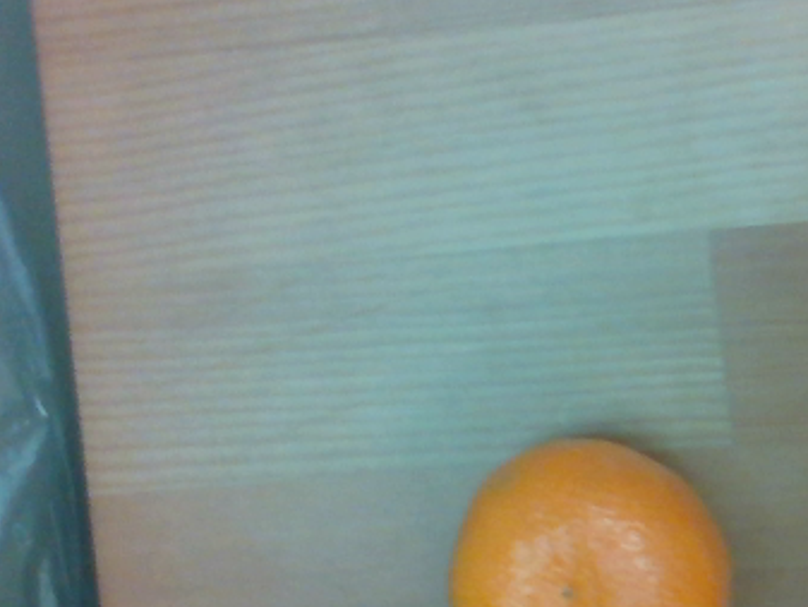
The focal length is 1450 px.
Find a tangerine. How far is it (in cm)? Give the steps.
Position in the image: (588, 584)
Endpoints: (451, 593), (730, 593)
Size in pixels = 730 - 451 = 279 px
Actual size: about 5.1 cm
Depth = focal length * actual size / size in pixels = 1450 * 5.1 / 279 = 26.5 cm
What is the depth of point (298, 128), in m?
0.286
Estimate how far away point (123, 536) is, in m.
0.294
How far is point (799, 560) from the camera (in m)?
0.287
